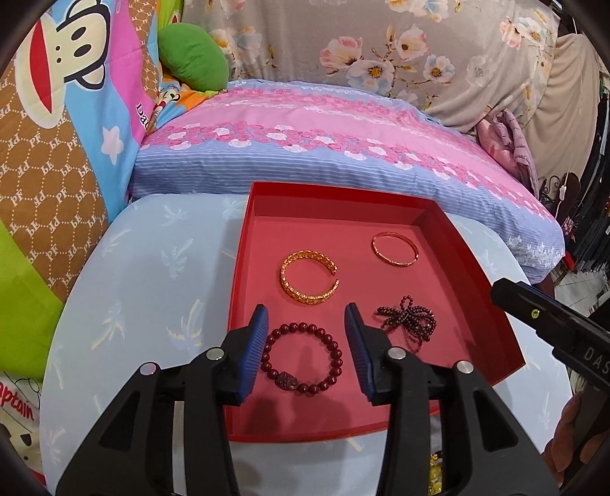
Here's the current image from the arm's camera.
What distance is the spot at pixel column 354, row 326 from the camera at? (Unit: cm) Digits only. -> 10.0
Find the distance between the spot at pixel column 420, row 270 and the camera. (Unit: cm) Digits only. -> 25.1
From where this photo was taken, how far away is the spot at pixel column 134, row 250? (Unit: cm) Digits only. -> 21.8
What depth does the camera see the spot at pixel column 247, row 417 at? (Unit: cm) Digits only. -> 12.9
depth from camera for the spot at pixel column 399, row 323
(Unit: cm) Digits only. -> 19.5
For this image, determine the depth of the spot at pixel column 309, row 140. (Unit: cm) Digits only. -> 39.3
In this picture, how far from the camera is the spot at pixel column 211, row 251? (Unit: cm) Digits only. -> 23.5
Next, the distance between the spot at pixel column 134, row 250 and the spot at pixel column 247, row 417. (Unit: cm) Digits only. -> 21.3
